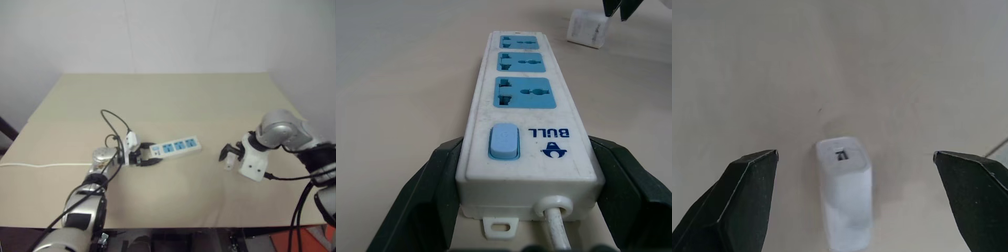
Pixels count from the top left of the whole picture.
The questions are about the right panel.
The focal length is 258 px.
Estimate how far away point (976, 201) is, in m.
0.076
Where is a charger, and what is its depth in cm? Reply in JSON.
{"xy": [845, 193], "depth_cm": 11.5}
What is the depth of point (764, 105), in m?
0.125
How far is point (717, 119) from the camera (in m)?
0.123
